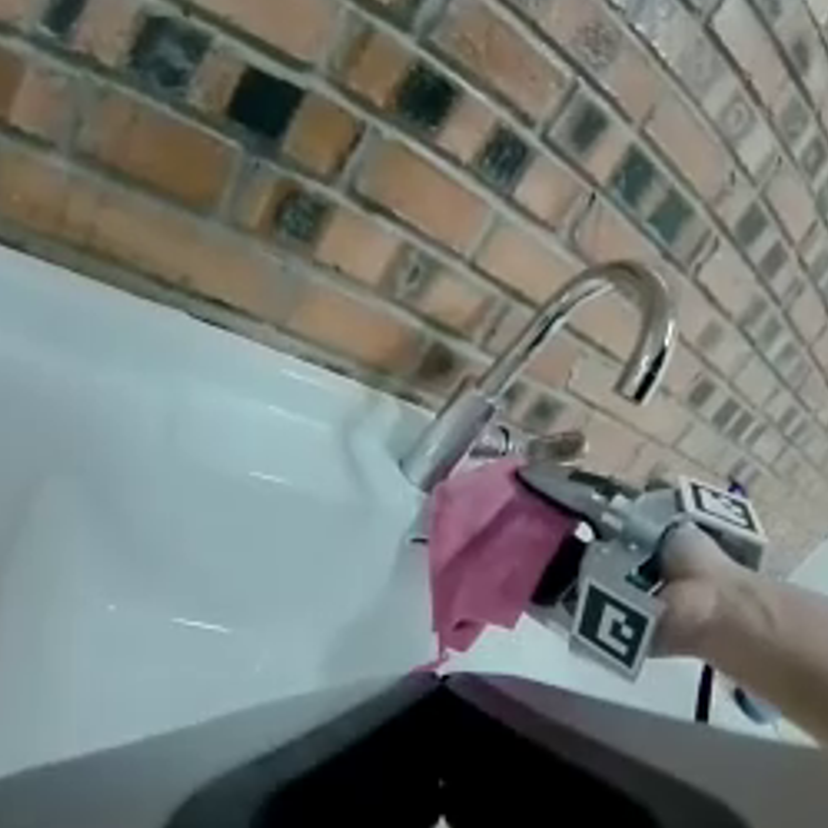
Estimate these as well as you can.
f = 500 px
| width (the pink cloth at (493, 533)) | 0.09 m |
